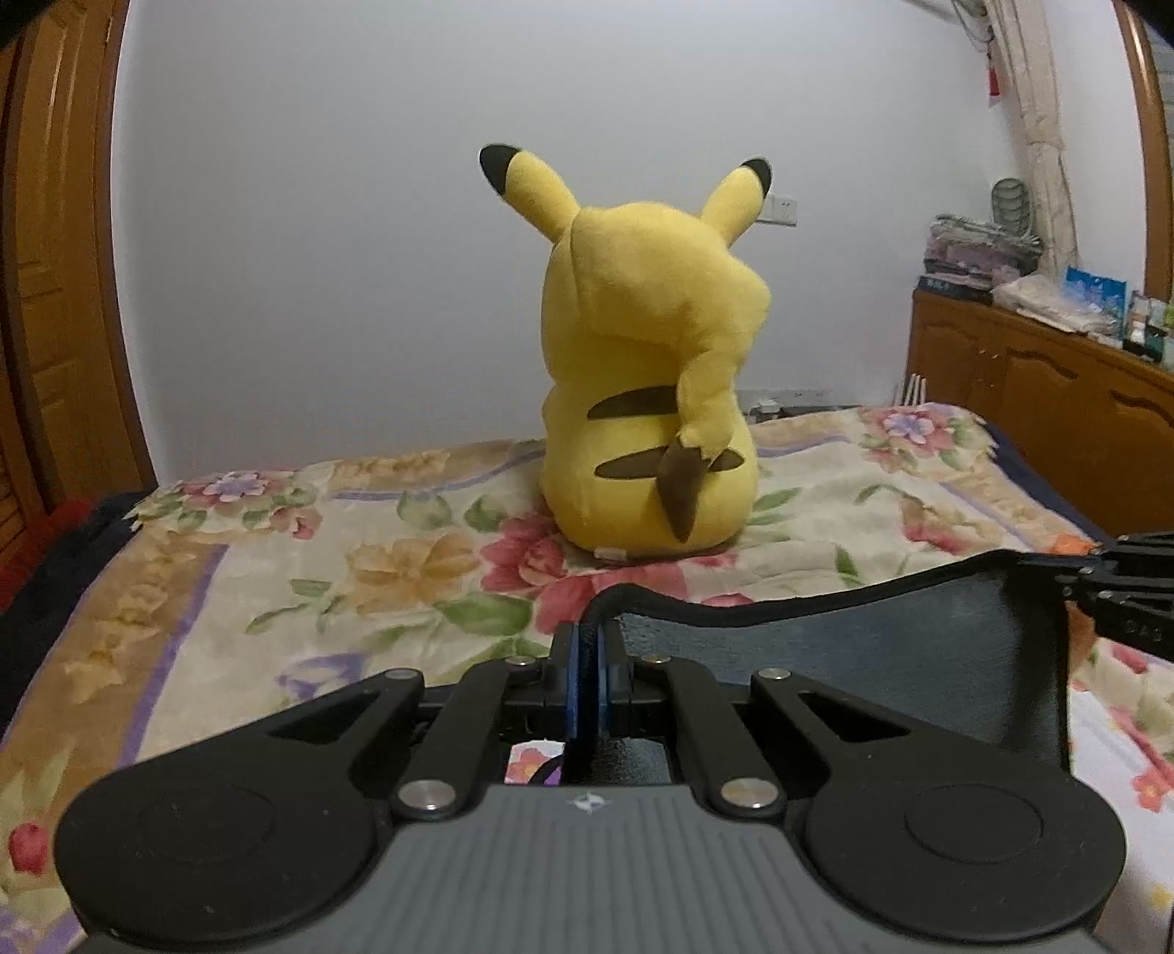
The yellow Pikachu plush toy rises 0.38 metres from the bed.
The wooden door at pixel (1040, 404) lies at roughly 1.09 metres from the camera.
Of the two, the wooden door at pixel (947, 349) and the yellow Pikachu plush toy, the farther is the wooden door.
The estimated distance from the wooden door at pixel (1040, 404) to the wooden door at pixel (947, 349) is 0.42 metres.
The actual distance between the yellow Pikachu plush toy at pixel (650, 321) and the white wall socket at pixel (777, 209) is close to 1.26 metres.
